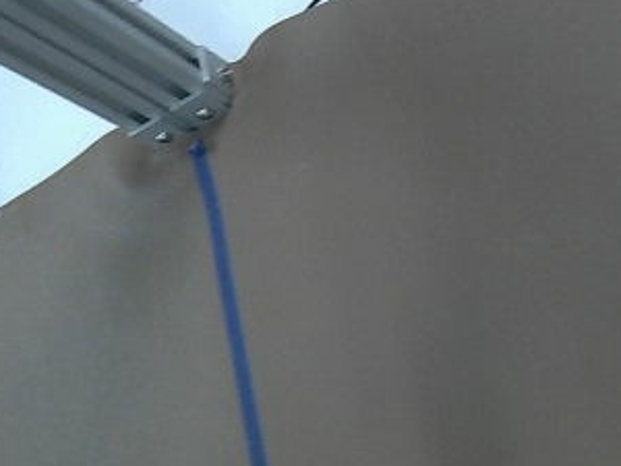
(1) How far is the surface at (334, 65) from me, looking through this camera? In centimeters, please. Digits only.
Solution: 55.2
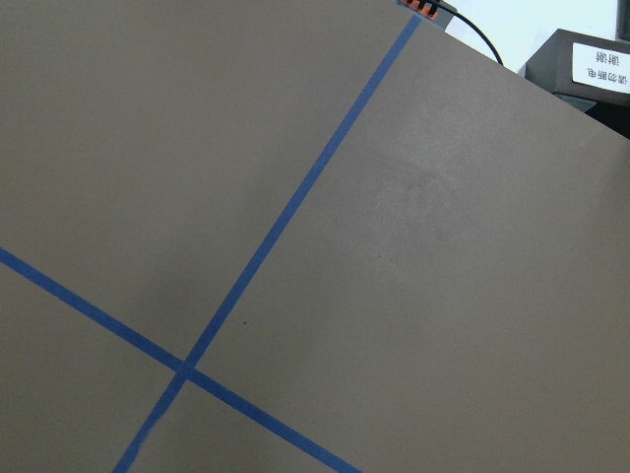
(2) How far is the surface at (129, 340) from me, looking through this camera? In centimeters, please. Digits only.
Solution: 37.2
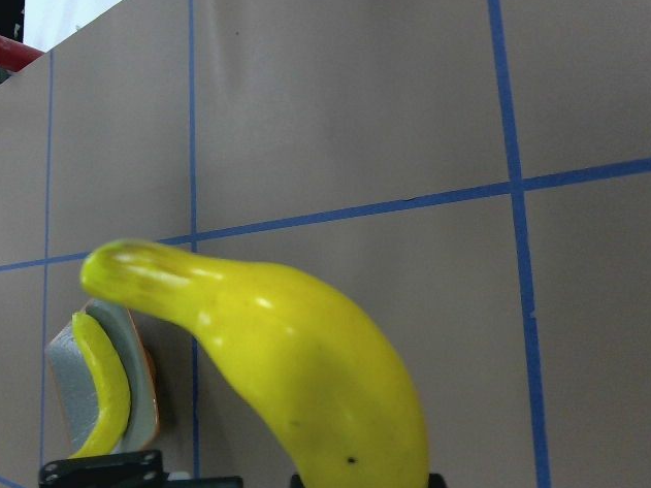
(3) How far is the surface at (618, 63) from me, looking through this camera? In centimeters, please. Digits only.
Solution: 34.8
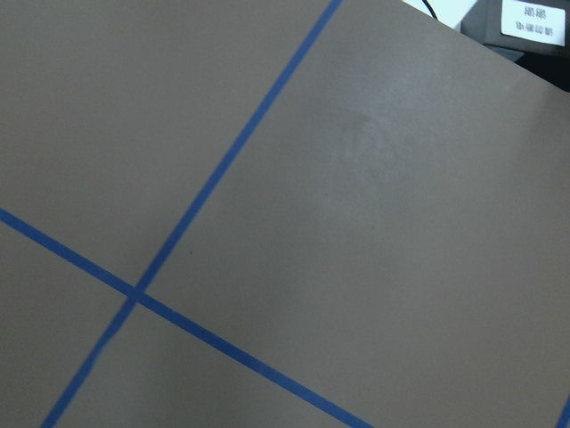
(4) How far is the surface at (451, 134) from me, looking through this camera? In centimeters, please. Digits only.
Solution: 40.5
